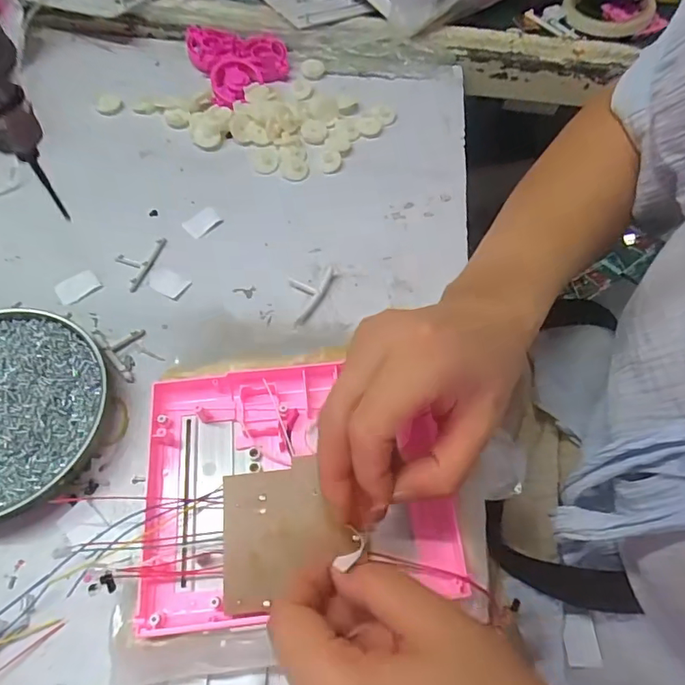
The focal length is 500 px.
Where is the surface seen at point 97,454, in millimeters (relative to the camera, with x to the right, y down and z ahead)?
(-154, 70, 316)

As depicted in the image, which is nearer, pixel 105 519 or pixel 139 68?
pixel 105 519

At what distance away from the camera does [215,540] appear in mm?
264

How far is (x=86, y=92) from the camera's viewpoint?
0.473 meters

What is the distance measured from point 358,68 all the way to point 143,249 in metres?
0.292

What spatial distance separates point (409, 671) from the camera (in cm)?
17.3

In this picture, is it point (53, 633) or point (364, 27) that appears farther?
point (364, 27)

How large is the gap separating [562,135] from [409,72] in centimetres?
21.2

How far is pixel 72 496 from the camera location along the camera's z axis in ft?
1.003

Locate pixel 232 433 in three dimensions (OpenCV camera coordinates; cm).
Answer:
(-6.5, 5.4, 29.8)

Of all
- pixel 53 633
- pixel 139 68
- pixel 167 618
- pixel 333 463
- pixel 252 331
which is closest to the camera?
pixel 333 463

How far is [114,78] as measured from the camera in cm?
48.9

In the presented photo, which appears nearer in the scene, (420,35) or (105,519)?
(105,519)

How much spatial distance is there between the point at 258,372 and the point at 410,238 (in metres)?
0.183

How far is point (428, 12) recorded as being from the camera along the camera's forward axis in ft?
1.665

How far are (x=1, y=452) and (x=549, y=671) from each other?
0.372m

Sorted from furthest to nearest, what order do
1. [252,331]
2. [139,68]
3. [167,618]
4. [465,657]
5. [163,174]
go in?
[139,68]
[163,174]
[252,331]
[167,618]
[465,657]

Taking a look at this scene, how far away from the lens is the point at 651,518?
227 mm

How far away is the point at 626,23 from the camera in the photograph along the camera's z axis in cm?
54.5

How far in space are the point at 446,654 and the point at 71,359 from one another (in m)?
0.278

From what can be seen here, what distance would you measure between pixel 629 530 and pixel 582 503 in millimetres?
51

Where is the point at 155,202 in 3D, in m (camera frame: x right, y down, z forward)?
(-0.156, -0.116, 0.420)

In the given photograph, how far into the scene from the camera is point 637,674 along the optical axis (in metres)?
0.310
